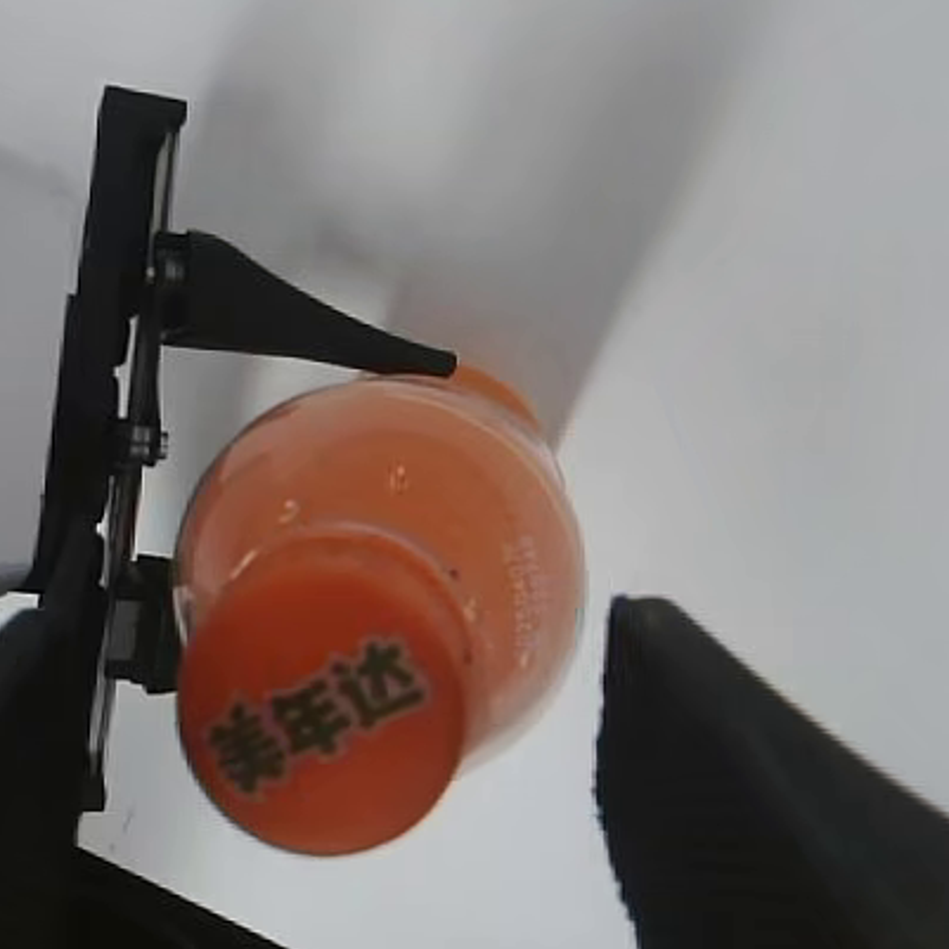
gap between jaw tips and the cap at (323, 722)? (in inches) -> 0.4 inches.
